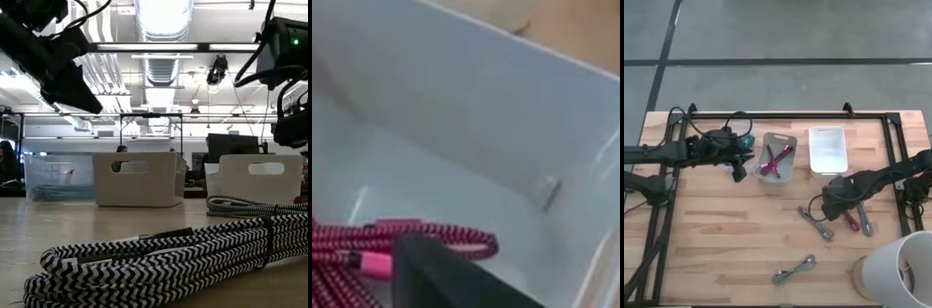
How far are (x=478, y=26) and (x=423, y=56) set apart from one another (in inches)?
1.18

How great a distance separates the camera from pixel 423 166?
1.036ft

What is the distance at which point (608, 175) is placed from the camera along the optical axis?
0.904ft

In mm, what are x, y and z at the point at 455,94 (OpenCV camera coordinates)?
(-6, -24, 290)

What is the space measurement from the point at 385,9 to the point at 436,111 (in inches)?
2.02

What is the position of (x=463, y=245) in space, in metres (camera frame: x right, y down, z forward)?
(-0.002, 0.036, 0.283)

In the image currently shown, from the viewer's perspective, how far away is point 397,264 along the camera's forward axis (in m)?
0.104

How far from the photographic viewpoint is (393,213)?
0.983 feet

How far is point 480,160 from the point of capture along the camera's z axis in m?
0.311

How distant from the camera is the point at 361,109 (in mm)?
318

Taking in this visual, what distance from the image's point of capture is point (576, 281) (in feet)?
0.974

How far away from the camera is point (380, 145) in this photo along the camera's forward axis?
31.8cm

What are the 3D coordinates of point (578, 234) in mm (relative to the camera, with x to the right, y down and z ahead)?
(43, 32, 301)

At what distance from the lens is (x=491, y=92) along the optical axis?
0.281m
